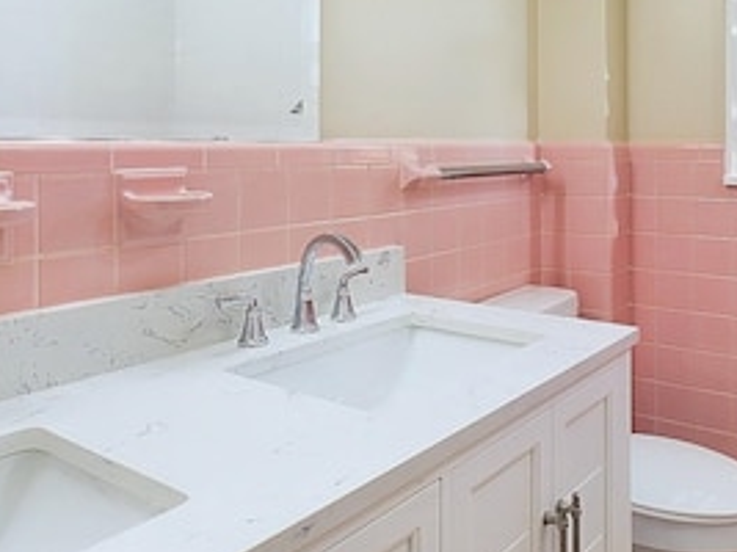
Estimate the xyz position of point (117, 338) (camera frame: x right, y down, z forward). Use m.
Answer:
(-0.36, 0.08, 1.17)

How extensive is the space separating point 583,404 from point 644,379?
1.12 meters

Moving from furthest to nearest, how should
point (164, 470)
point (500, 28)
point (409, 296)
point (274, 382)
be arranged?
1. point (500, 28)
2. point (409, 296)
3. point (274, 382)
4. point (164, 470)

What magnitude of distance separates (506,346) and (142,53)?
79cm

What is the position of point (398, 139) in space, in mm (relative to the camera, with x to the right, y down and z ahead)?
(76, -319, 1640)

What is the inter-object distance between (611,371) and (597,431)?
0.33ft

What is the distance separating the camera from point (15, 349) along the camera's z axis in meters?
1.07

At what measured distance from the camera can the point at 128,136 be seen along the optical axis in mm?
1196

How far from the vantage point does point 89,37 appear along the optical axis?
115cm

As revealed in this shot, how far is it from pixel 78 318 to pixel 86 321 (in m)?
0.01

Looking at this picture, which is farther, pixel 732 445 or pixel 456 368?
pixel 732 445

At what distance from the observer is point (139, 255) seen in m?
1.20

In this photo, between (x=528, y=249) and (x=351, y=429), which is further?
(x=528, y=249)

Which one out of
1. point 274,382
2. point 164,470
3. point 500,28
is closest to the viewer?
point 164,470

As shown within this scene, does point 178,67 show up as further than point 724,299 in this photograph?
No

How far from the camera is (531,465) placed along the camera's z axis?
3.55ft

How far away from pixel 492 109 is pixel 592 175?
365 mm

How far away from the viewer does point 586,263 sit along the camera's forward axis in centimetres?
207

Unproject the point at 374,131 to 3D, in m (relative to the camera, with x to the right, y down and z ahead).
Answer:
(0.02, -0.33, 1.59)

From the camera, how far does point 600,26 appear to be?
76.7 inches

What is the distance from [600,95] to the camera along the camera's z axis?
198 cm

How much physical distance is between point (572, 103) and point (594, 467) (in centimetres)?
117

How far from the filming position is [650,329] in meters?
2.15
